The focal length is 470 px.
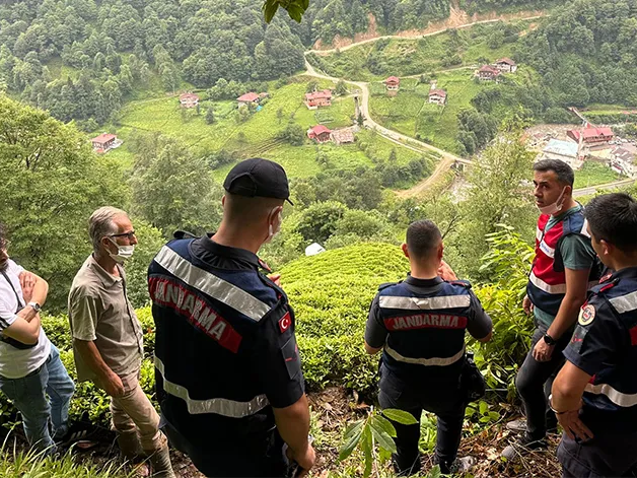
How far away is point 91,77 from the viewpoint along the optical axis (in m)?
74.7

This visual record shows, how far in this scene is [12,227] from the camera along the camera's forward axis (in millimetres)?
16248

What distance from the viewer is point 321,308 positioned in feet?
22.5

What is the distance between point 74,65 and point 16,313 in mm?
89058

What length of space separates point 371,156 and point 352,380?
184ft

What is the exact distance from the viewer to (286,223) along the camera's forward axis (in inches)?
1164

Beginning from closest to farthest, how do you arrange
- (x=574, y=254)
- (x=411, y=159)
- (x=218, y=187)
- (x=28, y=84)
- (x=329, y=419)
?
(x=574, y=254)
(x=329, y=419)
(x=218, y=187)
(x=411, y=159)
(x=28, y=84)

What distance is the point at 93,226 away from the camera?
2.95 metres

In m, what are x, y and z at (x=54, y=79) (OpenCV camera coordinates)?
(-38.79, -23.59, 73.60)

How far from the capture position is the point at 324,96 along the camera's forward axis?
73.4 meters

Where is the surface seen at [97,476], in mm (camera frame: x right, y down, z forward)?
(-1258, 1366, 2840)

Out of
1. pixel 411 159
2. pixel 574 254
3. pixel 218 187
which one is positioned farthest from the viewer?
pixel 411 159

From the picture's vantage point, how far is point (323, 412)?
13.1 ft

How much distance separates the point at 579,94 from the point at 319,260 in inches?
2862

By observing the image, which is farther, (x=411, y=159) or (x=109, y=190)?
(x=411, y=159)

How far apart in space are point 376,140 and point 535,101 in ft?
91.9

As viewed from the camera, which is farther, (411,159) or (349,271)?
(411,159)

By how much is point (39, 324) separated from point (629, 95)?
87672mm

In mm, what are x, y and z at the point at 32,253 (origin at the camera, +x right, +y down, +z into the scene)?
(-9312, 464, 16412)

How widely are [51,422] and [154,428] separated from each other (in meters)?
0.86

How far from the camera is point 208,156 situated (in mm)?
56199

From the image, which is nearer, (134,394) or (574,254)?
(574,254)

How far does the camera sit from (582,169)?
175 feet
